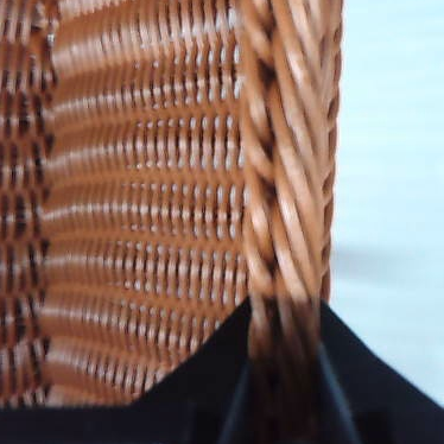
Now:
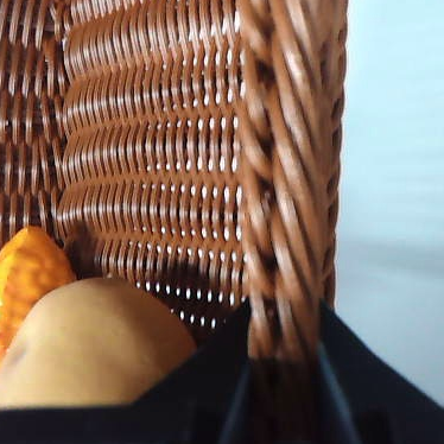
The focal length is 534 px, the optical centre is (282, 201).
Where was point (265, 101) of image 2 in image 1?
moved
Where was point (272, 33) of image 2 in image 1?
moved
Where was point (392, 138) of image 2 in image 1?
hidden
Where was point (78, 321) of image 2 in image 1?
moved
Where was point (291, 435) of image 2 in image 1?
on the gripper
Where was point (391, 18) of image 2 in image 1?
out of view
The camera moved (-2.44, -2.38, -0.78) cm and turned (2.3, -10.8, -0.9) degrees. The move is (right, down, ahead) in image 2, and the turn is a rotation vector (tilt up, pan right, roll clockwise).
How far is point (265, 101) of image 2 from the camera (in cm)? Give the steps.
In image 1: it moved, so can't triangulate
Estimated depth ≈ 9.8 cm
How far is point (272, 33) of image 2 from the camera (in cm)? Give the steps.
In image 1: it moved, so can't triangulate
Estimated depth ≈ 9.7 cm
